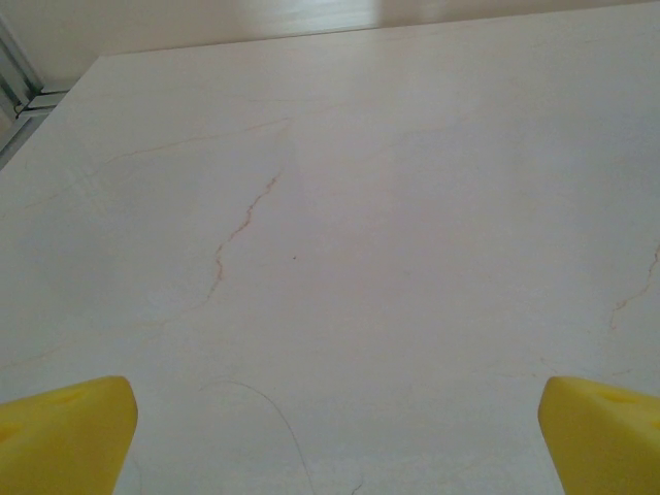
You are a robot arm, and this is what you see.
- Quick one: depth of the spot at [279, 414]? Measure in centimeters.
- 16.0 cm.
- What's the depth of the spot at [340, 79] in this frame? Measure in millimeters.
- 338 mm.
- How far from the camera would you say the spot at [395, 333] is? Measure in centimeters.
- 17.9 cm.
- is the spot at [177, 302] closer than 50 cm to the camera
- Yep.
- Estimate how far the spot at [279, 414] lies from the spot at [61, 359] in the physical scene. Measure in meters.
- 0.108 m.
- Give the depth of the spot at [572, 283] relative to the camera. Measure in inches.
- 7.4 in.
